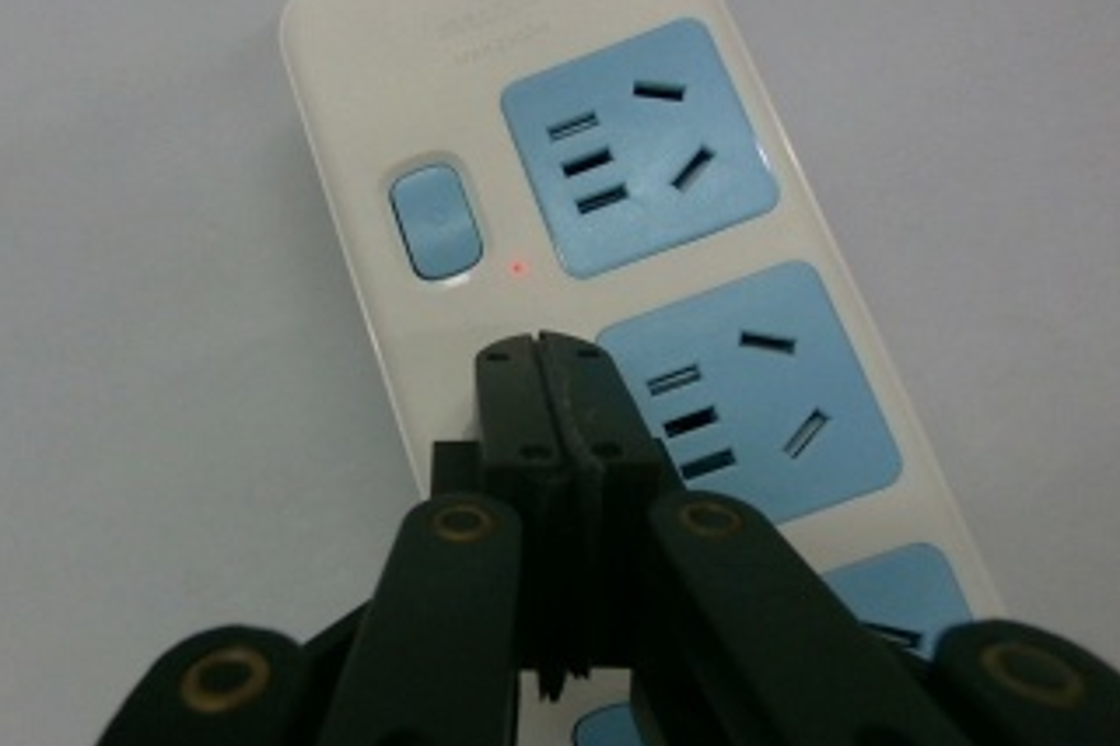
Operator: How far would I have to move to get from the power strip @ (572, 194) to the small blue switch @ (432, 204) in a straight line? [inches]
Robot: Roughly 0.9 in.
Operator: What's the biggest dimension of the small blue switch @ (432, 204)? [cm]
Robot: Roughly 1.9 cm.
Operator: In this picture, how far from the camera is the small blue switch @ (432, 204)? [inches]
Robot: Roughly 4.7 in.
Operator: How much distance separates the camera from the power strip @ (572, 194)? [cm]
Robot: Roughly 11.7 cm.
